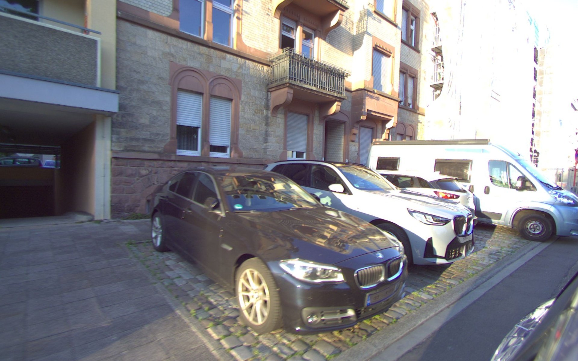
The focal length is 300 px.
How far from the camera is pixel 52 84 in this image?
19.4ft

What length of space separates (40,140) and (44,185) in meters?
8.33

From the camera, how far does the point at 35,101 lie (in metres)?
5.83

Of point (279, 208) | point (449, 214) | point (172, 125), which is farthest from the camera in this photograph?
point (172, 125)

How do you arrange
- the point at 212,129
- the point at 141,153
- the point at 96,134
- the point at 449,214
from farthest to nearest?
the point at 212,129 > the point at 141,153 > the point at 96,134 > the point at 449,214

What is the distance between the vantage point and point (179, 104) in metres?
8.55

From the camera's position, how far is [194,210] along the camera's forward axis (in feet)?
13.0

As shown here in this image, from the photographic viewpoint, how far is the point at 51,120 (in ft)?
25.6

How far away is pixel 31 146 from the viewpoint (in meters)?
15.6

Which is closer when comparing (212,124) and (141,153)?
(141,153)

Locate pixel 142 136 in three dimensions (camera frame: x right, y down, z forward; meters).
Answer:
(-3.71, -1.02, 7.78)

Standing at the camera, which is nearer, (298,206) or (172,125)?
(298,206)

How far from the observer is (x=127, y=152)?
291 inches

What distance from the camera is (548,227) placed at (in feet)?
23.7

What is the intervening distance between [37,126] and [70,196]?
3678 mm

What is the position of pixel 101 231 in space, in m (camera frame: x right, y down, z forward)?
(-3.69, 1.06, 6.02)

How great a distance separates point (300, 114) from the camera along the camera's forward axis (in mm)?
11624

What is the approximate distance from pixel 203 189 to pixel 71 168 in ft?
34.0

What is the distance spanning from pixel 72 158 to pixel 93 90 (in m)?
6.55

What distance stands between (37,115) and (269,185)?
6.16 metres

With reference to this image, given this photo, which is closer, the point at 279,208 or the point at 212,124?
the point at 279,208

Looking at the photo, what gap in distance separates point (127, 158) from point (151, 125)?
105 cm

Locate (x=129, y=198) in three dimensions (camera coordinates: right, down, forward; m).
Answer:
(-3.90, 0.52, 7.48)
